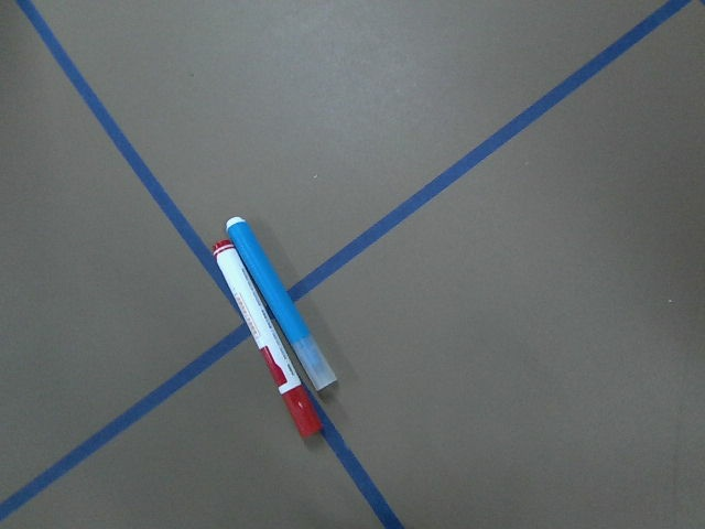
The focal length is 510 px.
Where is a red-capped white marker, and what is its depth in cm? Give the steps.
Position in the image: (253, 311)
Edge pixels: (219, 241), (313, 434)
Size in pixels = √((313 − 219)² + (434 − 241)²) = 215 px
Real size ≈ 14.2 cm
Distance from the camera = focal length × real size / size in pixels = 510 × 14.2 / 215 = 33.7 cm
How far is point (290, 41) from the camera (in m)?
0.386
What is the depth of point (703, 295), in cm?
32.3
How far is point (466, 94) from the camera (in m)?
0.363
